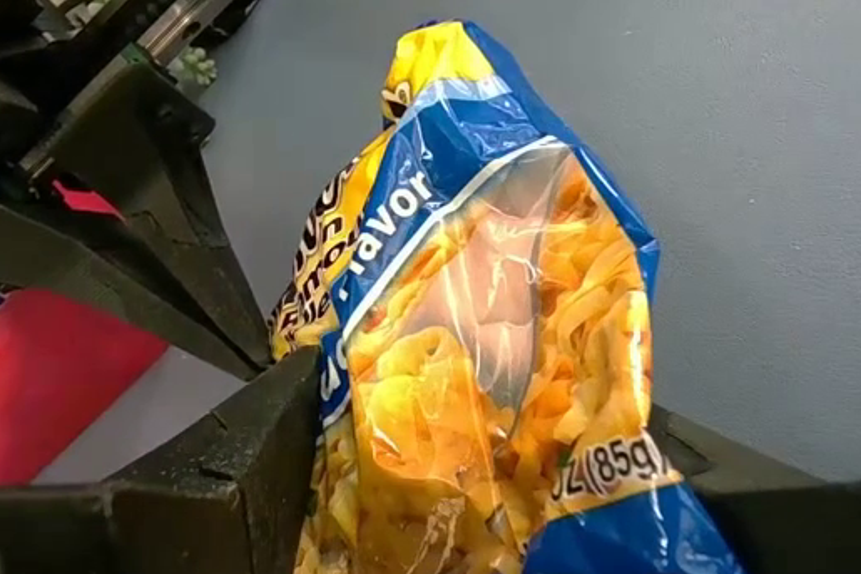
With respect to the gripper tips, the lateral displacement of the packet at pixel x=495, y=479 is 6 millimetres right.
